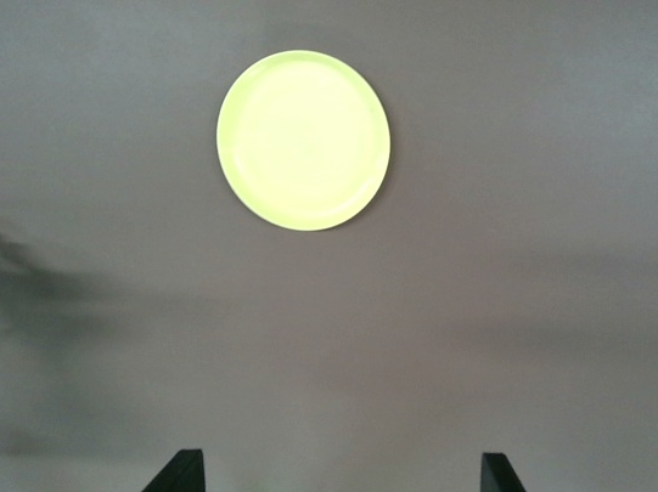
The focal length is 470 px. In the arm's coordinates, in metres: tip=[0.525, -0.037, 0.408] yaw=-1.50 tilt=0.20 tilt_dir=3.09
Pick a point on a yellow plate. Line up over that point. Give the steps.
Yellow plate: at (301, 128)
Where the gripper would land: (374, 237)
Offset right in the image ≈ -0.078 m
Offset up in the image ≈ 0.122 m
Image right, in the arm's axes = (cos(yaw), sin(yaw)) = (cos(-1.50), sin(-1.50)) = (0.071, -0.997)
Image up, in the arm's axes = (-sin(yaw), cos(yaw)) = (0.997, 0.071)
Move = offset right * image right + offset up * image up = -0.078 * (0.071, -0.997) + 0.122 * (0.997, 0.071) = (0.116, 0.086) m
Target = tip + move = (0.525, -0.037) + (0.116, 0.086) = (0.641, 0.049) m
Length of the move = sqrt(0.116^2 + 0.086^2) = 0.144 m
Lined up already (within 0.02 m)? 0.144 >= 0.02, so no
